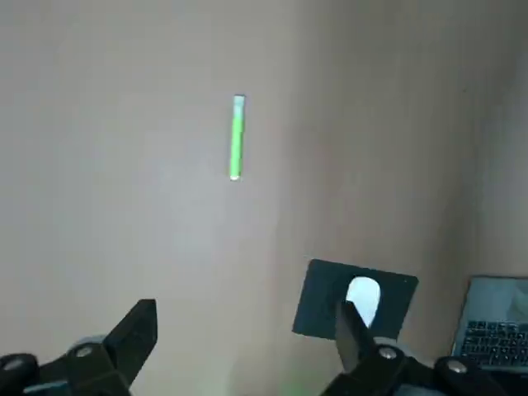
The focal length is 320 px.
lateral offset of the green pen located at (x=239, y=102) from the gripper fingers? Answer in centimeters.

3.9 cm to the left

Which one, up or down in the camera frame, makes the tool point straight at the green pen?

Up

Is the green pen still farther away than 15 cm along the line the tool tip is pointing?

Yep

